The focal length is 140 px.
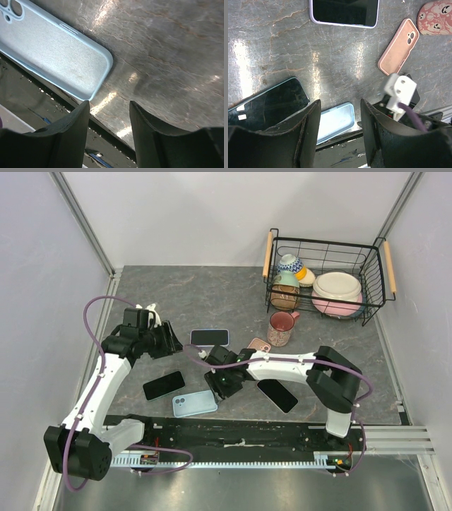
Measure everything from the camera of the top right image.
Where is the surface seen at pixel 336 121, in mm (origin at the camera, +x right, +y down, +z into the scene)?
(-13, 93, 351)

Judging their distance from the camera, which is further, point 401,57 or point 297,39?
point 401,57

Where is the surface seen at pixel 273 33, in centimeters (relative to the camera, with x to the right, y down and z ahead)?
(-11.8, -8.8, 23.3)

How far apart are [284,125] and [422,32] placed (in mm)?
440

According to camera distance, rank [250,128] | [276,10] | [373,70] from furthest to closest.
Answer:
1. [373,70]
2. [250,128]
3. [276,10]

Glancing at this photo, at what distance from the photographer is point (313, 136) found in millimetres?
108

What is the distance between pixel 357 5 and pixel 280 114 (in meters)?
0.268

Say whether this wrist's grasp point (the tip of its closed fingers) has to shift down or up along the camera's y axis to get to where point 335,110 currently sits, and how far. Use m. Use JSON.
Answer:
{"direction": "down", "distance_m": 0.045}

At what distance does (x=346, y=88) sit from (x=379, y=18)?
184 millimetres

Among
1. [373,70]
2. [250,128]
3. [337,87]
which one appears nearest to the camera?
[250,128]

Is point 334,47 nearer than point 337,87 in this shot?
Yes

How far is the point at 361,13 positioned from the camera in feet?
0.937

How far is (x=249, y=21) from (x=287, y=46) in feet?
0.213

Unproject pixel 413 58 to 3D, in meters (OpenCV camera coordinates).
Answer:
(0.222, -0.082, 0.423)

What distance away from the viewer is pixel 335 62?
302 mm

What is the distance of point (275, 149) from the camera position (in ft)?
0.171

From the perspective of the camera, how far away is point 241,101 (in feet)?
0.785

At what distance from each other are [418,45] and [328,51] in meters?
0.293

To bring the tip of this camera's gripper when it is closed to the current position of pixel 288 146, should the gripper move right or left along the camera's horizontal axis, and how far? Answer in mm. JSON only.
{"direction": "left", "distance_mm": 21}

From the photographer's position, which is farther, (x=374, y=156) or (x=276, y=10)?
(x=276, y=10)

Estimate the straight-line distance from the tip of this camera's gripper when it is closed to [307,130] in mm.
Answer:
64

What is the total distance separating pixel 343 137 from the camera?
1.254ft

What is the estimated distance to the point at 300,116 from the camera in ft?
0.312

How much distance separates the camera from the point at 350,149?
0.403m

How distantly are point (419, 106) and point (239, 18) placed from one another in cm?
58.0

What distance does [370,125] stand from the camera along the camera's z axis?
0.313 feet

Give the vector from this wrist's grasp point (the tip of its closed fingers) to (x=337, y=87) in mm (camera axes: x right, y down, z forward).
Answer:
(-9, -12, 175)
